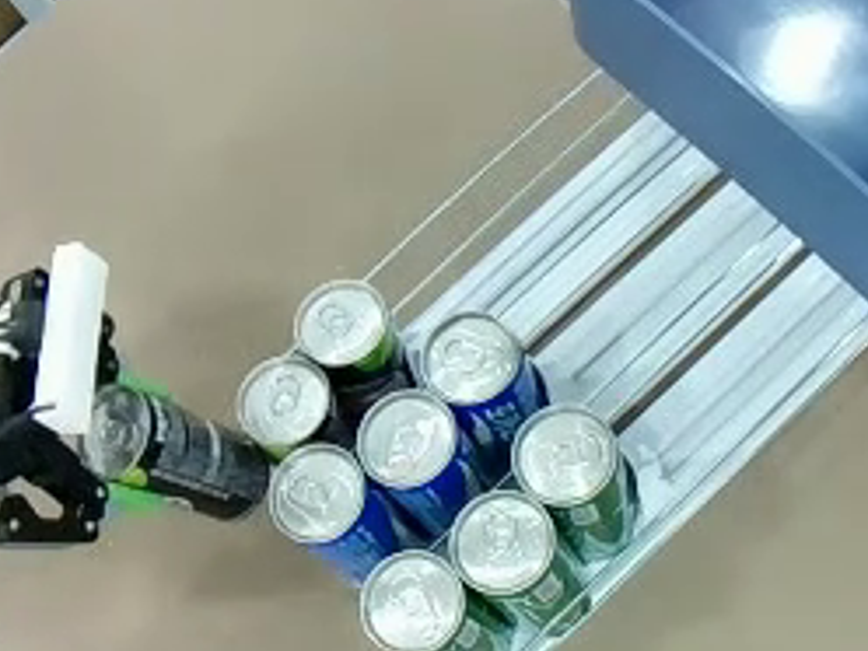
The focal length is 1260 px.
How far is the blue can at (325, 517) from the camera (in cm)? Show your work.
True size ≈ 4.8 cm
Endpoints: (294, 542), (368, 484)
Size in the image = √((368 − 294)² + (542 − 484)²) = 94 px
Distance from the camera = focal length × true size / size in the image = 1260 × 4.8 / 94 = 64.3 cm
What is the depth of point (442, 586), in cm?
59.7
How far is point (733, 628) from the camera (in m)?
0.72
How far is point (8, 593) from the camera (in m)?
0.78
